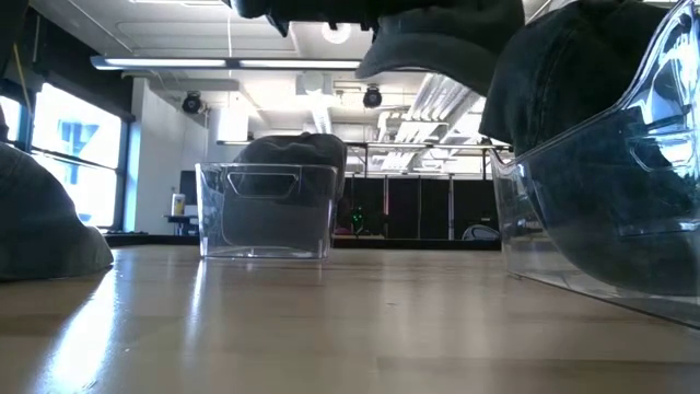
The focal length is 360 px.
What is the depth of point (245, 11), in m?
0.463
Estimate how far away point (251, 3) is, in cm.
44.8
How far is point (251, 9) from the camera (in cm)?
45.9
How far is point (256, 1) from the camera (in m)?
0.447
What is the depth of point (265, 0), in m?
0.457
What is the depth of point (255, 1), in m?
0.447
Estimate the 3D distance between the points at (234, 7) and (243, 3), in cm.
2.5
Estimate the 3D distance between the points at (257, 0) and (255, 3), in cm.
0.6
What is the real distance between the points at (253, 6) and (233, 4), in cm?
2.9
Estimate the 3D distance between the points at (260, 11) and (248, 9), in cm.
1.8
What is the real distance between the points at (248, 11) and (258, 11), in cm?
1.3
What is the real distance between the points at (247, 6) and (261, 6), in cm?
1.9
